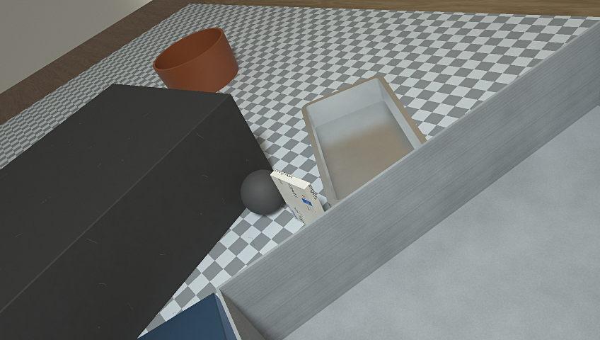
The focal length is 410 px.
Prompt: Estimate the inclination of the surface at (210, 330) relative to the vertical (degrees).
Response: 90 degrees.

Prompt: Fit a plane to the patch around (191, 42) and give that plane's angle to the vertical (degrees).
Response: 2 degrees.

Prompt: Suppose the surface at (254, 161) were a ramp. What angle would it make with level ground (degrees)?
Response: 90 degrees.

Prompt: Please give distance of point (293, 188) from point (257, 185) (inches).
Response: 2 in.

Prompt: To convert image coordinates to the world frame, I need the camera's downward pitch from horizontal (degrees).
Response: 38 degrees.

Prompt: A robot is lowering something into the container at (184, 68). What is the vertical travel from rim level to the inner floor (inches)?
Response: 2 in.

